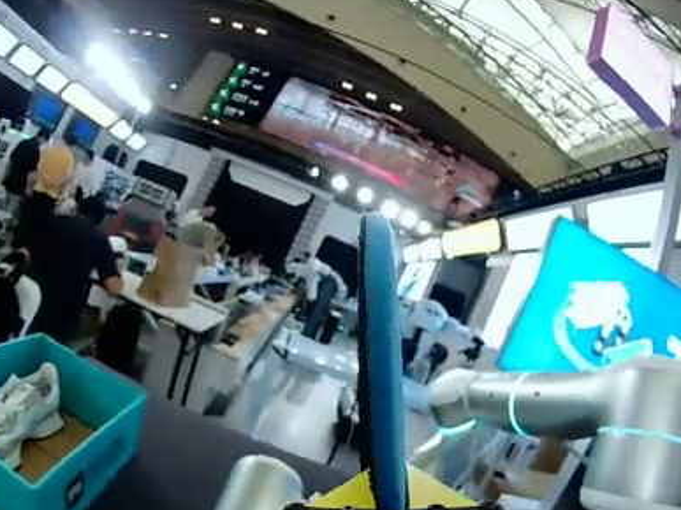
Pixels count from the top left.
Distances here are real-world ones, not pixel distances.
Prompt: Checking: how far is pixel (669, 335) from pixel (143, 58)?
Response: About 8.48 metres.

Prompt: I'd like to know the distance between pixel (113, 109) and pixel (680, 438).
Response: Close to 7.95 metres.

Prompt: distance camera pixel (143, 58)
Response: Depth: 5.98 metres.

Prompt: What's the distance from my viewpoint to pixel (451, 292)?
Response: That's 5.81 metres.

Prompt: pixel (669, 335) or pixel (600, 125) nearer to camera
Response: The nearer one is pixel (669, 335).

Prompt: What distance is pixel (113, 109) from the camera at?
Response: Estimated at 5.81 metres.

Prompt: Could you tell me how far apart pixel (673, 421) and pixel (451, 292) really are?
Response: Straight line: 5.80 metres.

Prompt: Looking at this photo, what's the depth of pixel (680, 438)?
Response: 0.21 metres, roughly.

